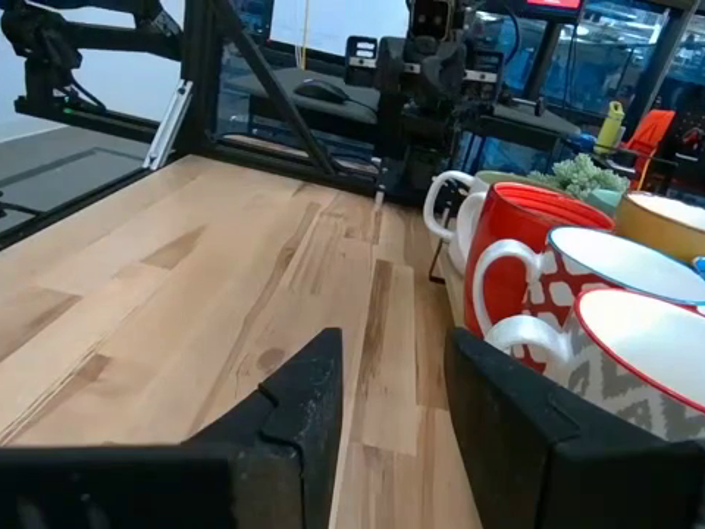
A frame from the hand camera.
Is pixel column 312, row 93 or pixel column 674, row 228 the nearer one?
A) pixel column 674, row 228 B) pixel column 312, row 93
A
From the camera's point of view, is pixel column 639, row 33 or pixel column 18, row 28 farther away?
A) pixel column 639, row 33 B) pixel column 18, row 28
A
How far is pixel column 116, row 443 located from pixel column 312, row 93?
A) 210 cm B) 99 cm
B
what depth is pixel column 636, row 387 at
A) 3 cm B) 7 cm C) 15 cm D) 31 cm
C
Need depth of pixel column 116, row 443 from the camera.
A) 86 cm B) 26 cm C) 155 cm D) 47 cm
B
